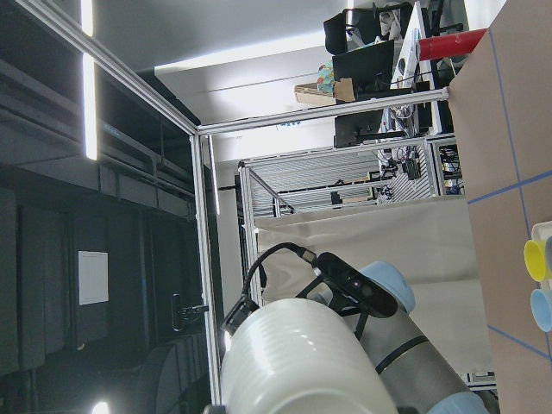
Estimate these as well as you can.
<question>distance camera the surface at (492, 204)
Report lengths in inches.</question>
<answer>Approx. 43.8 inches</answer>
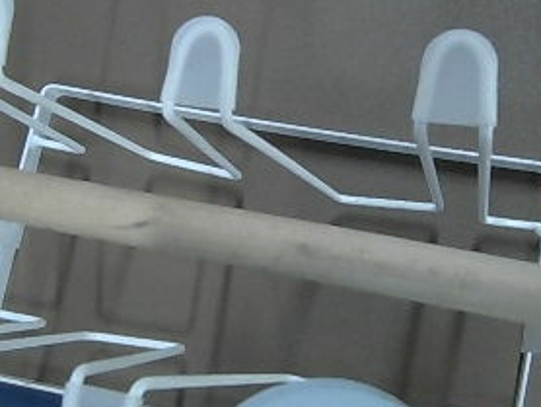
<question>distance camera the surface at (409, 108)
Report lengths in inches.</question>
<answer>Approx. 15.3 inches</answer>
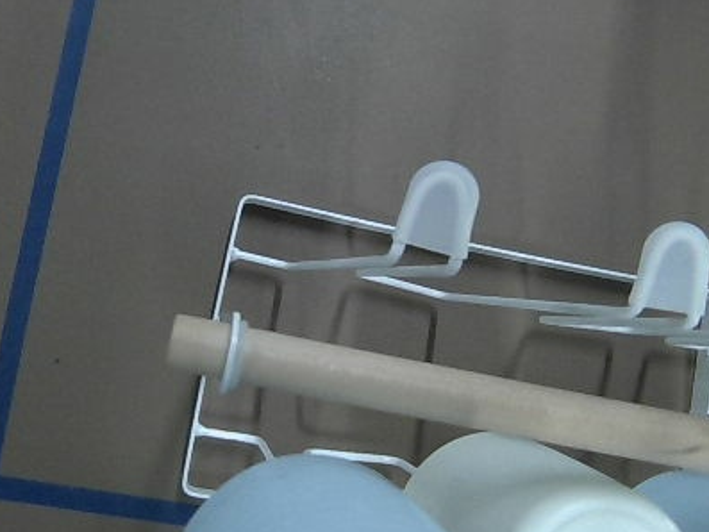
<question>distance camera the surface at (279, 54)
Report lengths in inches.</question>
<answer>Approx. 15.0 inches</answer>
